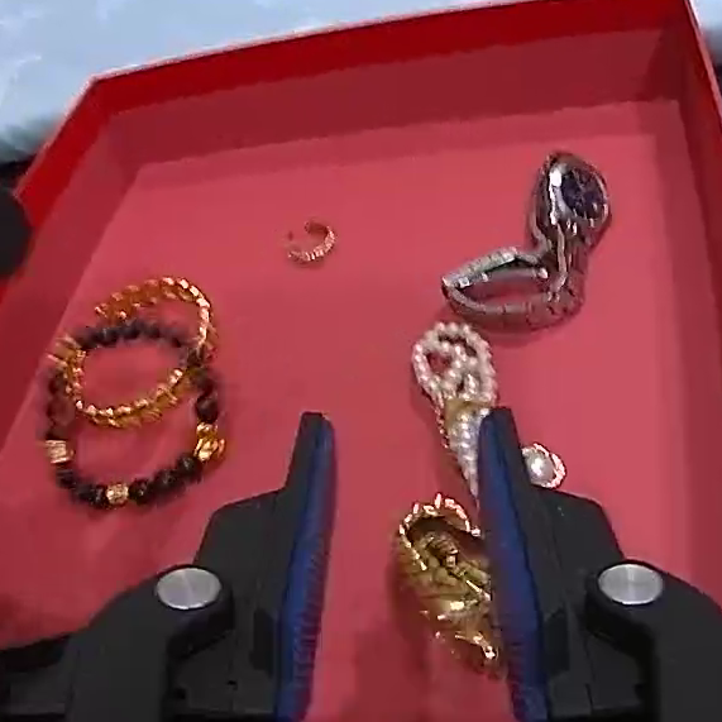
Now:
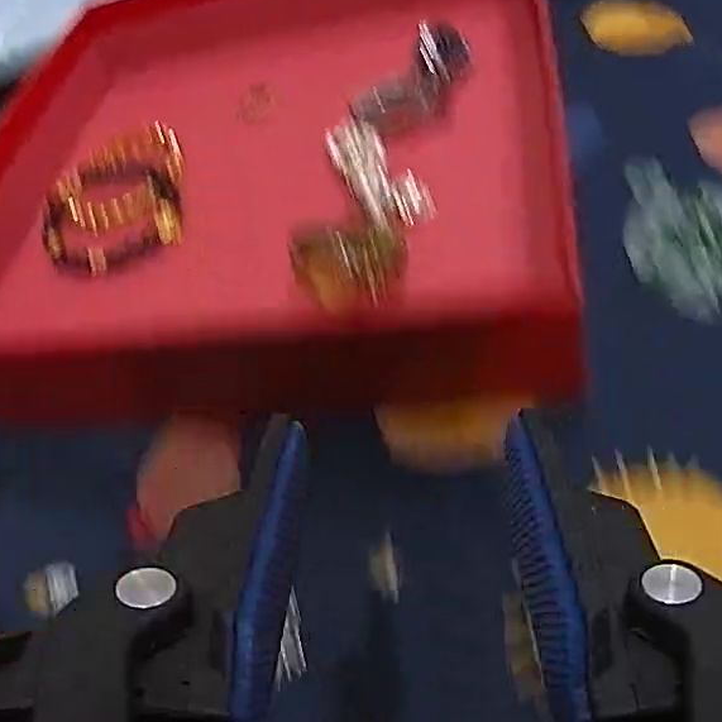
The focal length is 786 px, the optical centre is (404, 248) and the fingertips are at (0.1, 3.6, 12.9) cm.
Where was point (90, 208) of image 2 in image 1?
[93, 395]
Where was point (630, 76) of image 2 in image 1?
out of view
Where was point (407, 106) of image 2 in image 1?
[524, 273]
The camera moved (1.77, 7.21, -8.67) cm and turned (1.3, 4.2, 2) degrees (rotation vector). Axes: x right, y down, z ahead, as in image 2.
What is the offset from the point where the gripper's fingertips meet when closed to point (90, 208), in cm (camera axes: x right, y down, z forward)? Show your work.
In image 1: (93, 395)
Lens distortion: noticeable, but triangulation still works here
With the camera's turn undone = (93, 395) rotated by (-1.3, -4.2, -2) degrees = (28, 431)
Parallax in y = 431 - 208 = 223 px
Pixels from centre = 431 - 248 = 183 px
Depth = (focal length * move down - pixels from centre * move ahead) / parallax = (786 * 7.21 - 183 * (-8.67)) / 223 = (5667.06 - (-1586.61)) / 223 = 7253.67 / 223 = 32.5 cm
Right of the camera ~ -13.8 cm
Down from the camera ~ -1.8 cm
From the fingertips = (right, down, depth) - fingertips = (-13.8, -1.8, 32.5) - (0.1, 3.6, 12.9) = (-13.9, -5.4, 19.6) cm
Would the fingertips close on that exact spot? no
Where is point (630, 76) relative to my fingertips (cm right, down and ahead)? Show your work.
In image 1: out of view, so can't triangulate
Depth ~ 30.7 cm
Right of the camera ~ 9.3 cm
Down from the camera ~ -7.0 cm
From the fingertips = (right, down, depth) - fingertips = (9.3, -7.0, 30.7) - (0.1, 3.6, 12.9) = (9.2, -10.6, 17.8) cm
Would the fingertips close on that exact spot? no
